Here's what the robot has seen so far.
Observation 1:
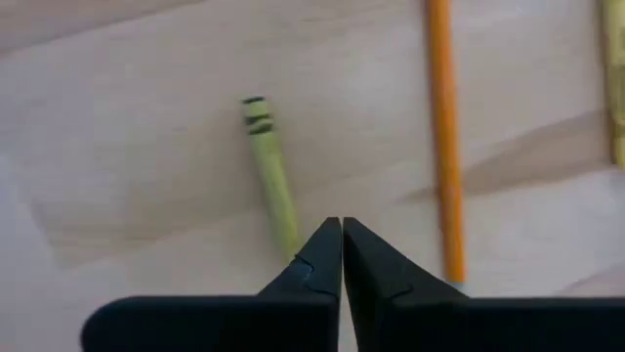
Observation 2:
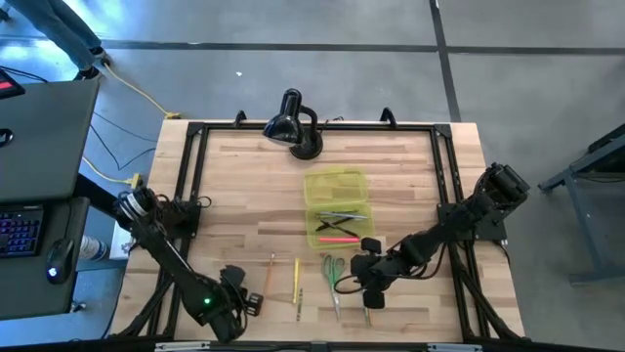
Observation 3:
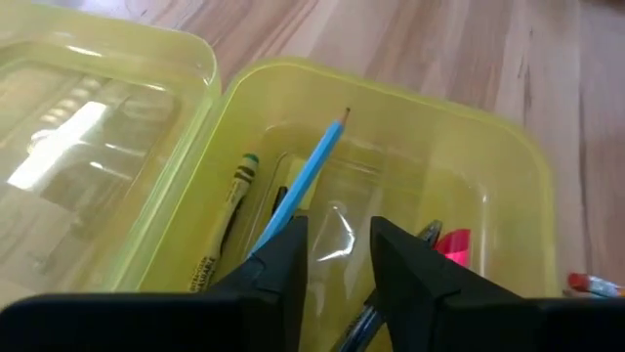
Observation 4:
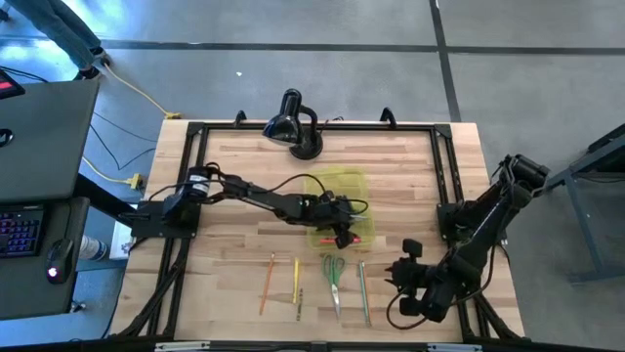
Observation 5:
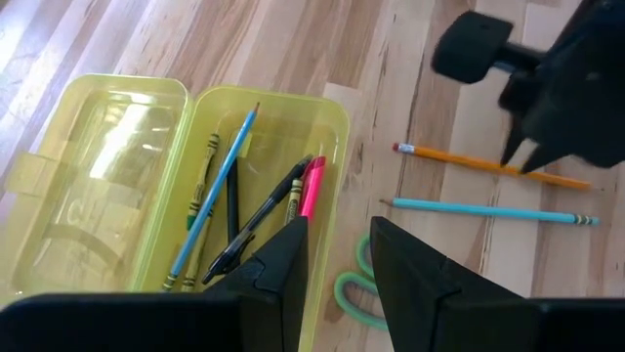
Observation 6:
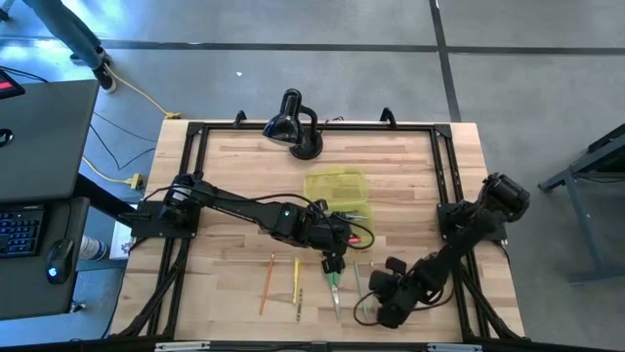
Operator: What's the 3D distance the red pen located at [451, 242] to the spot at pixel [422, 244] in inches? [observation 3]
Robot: 2.7 in
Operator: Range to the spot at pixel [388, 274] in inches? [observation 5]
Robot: 3.4 in
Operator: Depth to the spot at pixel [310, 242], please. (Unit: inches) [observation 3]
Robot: 5.8 in
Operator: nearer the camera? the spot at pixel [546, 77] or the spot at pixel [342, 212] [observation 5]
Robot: The spot at pixel [546, 77]
